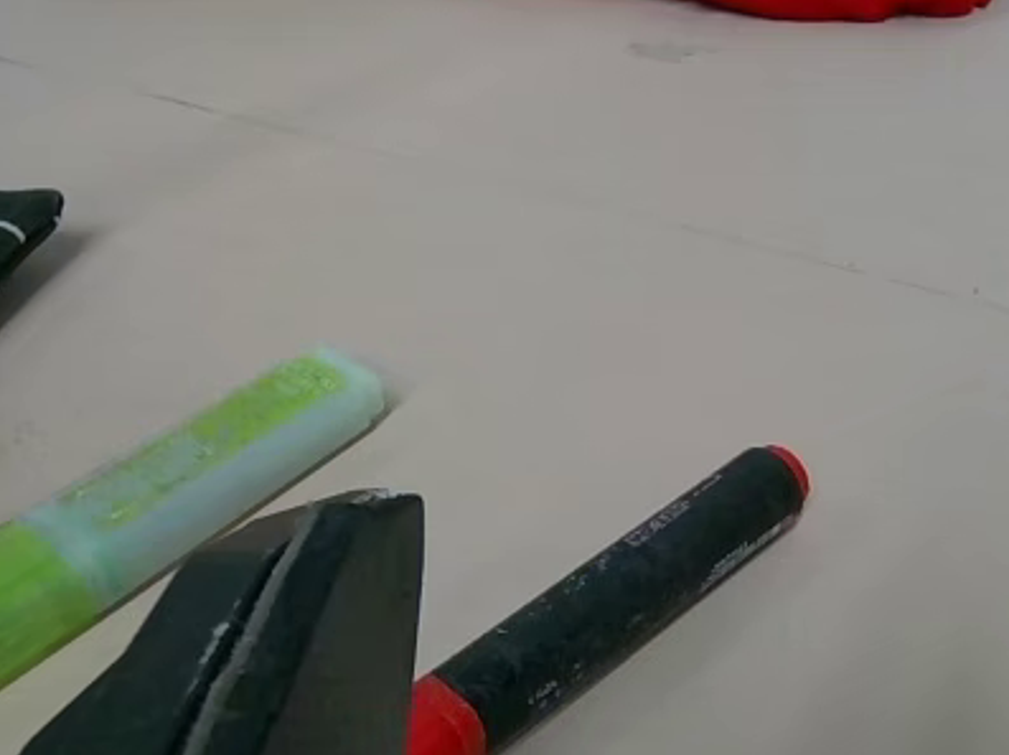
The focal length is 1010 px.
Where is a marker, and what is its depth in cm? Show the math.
Position in the image: (568, 636)
Edge pixels: (557, 585), (616, 665)
Apparent size = √((616 − 557)² + (665 − 585)²) = 99 px
True size ≈ 1.7 cm
Distance = focal length × true size / apparent size = 1010 × 1.7 / 99 = 17.3 cm
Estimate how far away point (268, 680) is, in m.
0.062
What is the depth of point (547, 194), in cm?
31.7
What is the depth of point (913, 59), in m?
0.451
